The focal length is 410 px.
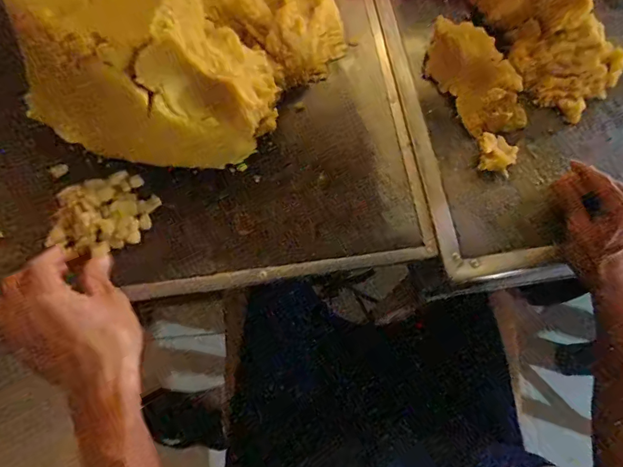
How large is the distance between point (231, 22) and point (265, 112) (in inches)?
4.62

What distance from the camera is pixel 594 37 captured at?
18.55 inches

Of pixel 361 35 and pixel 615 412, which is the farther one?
pixel 361 35

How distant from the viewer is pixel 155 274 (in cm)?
45.4

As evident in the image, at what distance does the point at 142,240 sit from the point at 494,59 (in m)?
0.46

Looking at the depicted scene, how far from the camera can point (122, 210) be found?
46.1 centimetres

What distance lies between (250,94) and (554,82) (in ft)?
1.26

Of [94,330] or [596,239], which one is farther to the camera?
[596,239]

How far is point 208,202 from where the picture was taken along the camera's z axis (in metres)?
0.48

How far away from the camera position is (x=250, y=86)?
45.1 centimetres

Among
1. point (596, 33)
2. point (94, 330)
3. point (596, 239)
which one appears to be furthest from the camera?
point (596, 33)

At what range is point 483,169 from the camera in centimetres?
47.1

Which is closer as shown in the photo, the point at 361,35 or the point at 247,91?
the point at 247,91

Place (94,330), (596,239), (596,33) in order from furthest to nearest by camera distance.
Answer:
(596,33), (596,239), (94,330)

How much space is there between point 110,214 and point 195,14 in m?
0.23

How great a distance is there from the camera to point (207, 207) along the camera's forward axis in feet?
1.58

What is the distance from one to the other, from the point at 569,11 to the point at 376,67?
250mm

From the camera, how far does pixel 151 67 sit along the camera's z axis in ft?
1.28

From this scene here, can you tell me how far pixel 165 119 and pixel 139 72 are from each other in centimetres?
4.9

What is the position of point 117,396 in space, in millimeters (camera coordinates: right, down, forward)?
(-150, 126, 357)

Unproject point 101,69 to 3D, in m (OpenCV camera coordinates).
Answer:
(-0.188, -0.150, 0.385)

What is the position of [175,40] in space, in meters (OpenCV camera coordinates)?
(-0.123, -0.178, 0.381)

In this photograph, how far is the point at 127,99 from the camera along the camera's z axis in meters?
0.41
